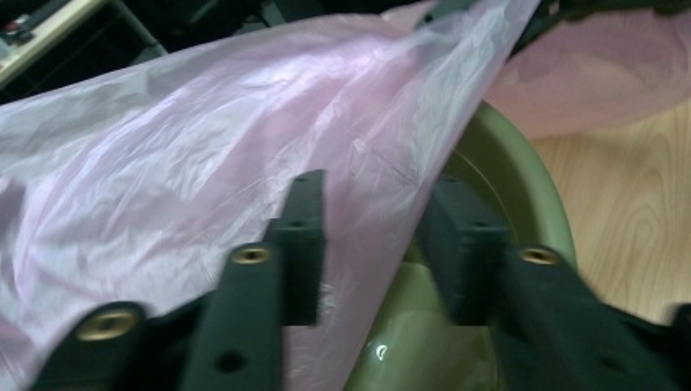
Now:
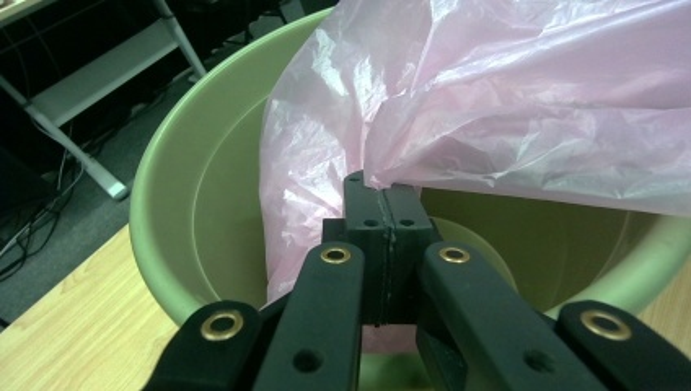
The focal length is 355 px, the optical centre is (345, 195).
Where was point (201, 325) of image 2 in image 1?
on the gripper
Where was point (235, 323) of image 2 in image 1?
on the gripper
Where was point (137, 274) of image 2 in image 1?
hidden
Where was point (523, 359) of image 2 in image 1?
on the gripper
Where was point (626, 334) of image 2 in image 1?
on the gripper
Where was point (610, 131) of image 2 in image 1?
hidden
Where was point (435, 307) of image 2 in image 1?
on the gripper
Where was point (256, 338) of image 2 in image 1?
on the gripper
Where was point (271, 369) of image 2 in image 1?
on the gripper
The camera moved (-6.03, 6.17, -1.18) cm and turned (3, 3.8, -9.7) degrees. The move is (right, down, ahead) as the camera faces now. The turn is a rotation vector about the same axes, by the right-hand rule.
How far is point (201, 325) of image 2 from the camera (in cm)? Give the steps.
Same point in image 1: it moves with the camera, so can't triangulate
Estimated depth ≈ 5.8 cm
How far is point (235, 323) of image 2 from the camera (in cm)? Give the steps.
Same point in image 1: it moves with the camera, so can't triangulate
Estimated depth ≈ 5.9 cm
